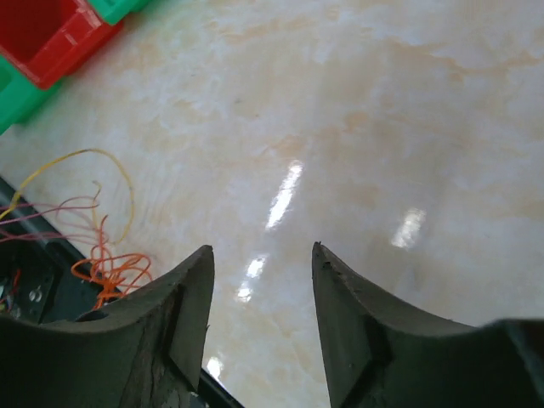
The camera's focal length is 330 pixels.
shallower of the point at x=465, y=92 and the point at x=31, y=78 ... point at x=465, y=92
shallower of the point at x=246, y=234 and the point at x=31, y=319 ... point at x=246, y=234
shallower of the point at x=439, y=34 and the point at x=92, y=249 ... point at x=439, y=34
depth to the point at x=264, y=320 (m) ... 0.23
the point at x=264, y=320 to the point at x=31, y=78 straight line (m) ... 0.35
real distance the point at x=439, y=34 to the point at x=92, y=249 (m) ... 0.34
